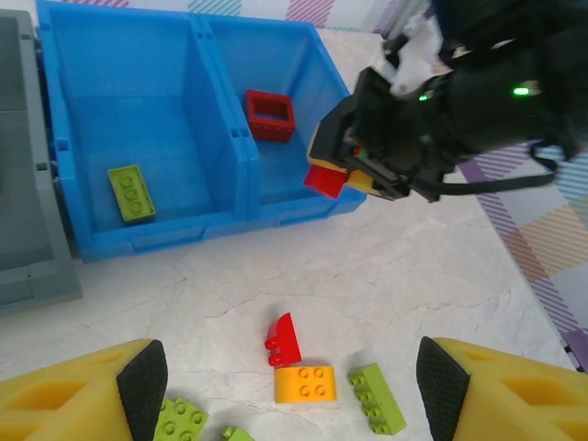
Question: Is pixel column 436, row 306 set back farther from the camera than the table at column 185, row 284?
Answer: Yep

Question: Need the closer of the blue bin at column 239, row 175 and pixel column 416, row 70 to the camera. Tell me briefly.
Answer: Pixel column 416, row 70, by the look of it.

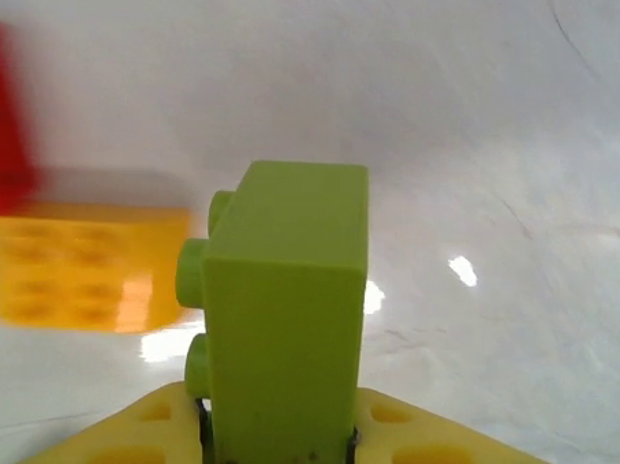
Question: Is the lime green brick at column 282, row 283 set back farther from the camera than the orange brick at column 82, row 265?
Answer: Nope

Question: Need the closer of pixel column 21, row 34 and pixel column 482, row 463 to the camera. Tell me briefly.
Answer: Pixel column 482, row 463, by the look of it.

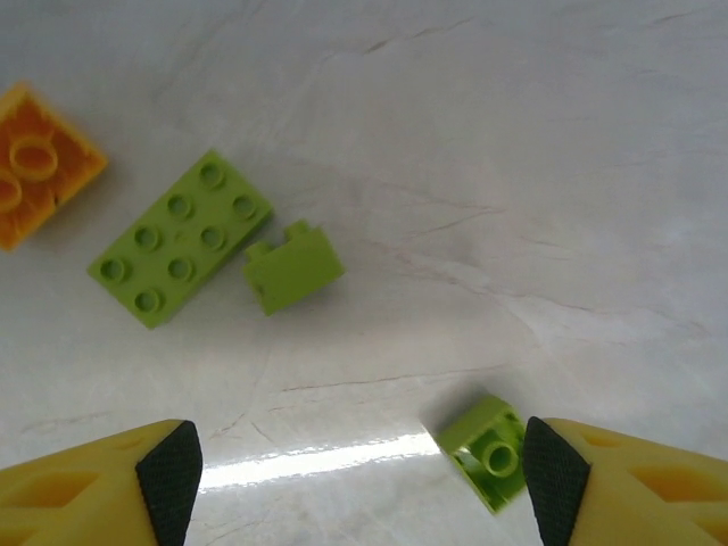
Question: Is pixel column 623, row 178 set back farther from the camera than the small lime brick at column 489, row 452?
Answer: Yep

